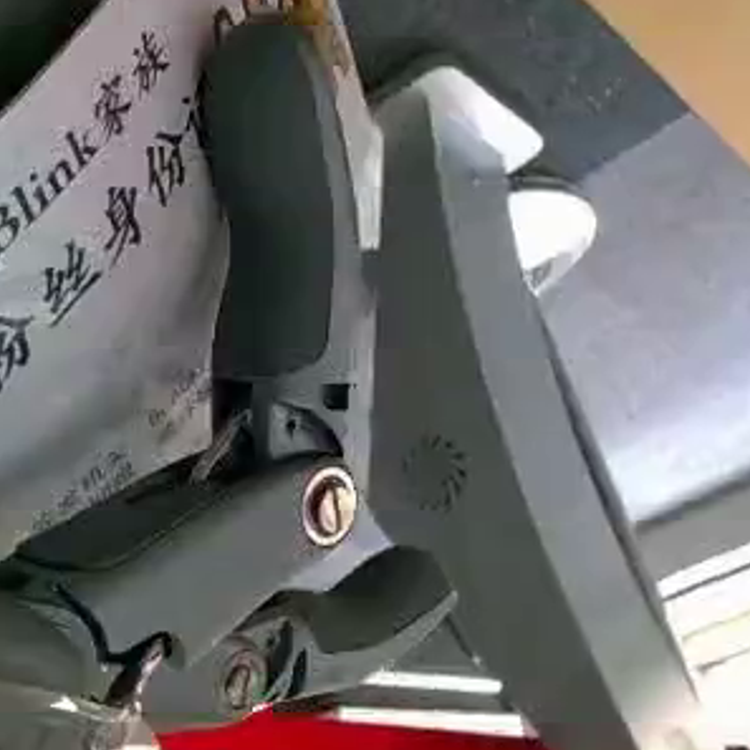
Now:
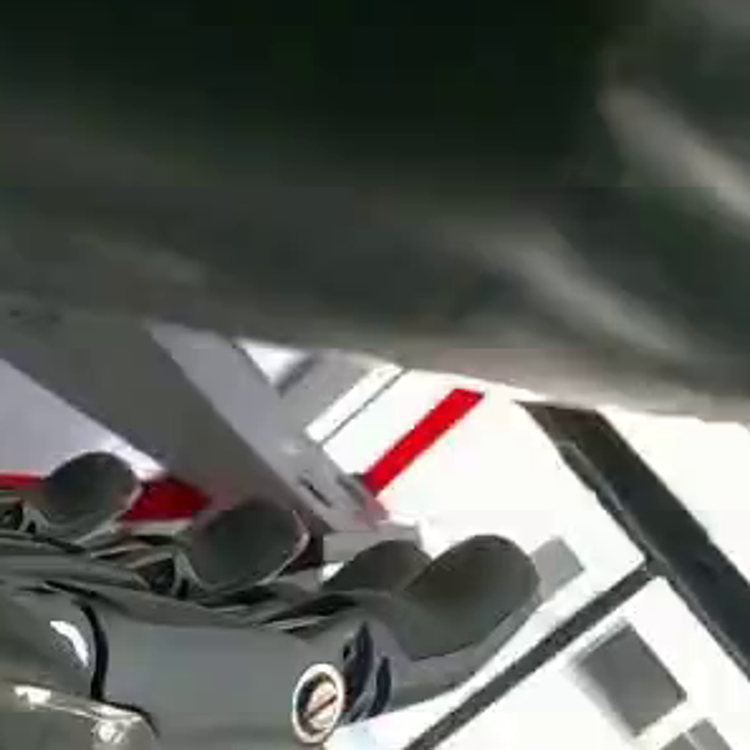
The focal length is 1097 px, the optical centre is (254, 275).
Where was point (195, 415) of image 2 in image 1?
[583, 672]
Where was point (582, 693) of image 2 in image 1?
out of view
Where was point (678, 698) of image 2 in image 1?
out of view
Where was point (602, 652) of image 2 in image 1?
out of view
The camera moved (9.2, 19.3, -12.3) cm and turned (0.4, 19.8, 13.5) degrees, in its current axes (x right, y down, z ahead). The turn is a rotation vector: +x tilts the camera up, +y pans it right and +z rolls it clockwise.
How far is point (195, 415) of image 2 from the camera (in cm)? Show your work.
In image 1: (583, 672)
Lens distortion: small
Corrected for the turn = (583, 672) rotated by (-0.4, -19.8, -13.5) degrees = (277, 619)
Disparity in y = 619 - 415 = 204 px
Pixels from centre = 619 - 275 = 344 px
Depth = (focal length * move down - pixels from centre * move ahead) / disparity = (1097 * 19.3 - 344 * (-12.3)) / 204 = (21172.1 - (-4231.2)) / 204 = 25403.3 / 204 = 124.5 cm
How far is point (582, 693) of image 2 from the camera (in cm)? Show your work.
In image 1: out of view, so can't triangulate
Depth ≈ 311.5 cm
